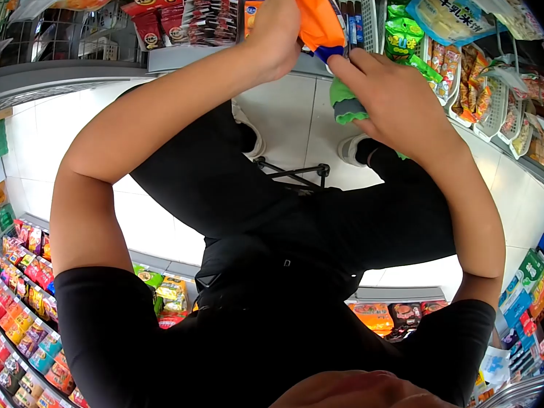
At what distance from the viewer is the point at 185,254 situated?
42.57 inches

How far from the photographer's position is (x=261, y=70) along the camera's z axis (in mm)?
194

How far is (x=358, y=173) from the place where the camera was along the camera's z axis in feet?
2.36

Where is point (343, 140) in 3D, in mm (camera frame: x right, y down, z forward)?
(235, -205, 682)

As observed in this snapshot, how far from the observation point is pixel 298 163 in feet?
2.48

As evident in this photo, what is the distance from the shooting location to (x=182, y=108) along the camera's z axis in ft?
0.61

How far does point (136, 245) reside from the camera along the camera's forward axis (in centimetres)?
103.7

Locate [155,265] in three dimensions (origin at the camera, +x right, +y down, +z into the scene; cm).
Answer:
(-55.6, 29.7, 94.2)

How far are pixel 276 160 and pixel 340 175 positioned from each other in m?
0.23

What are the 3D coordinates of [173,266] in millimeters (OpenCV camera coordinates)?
(-470, 302, 973)

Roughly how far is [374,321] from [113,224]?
0.98m

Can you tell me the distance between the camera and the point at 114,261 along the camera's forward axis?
161 millimetres

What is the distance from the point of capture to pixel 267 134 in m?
0.72

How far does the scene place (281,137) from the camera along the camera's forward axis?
0.72m
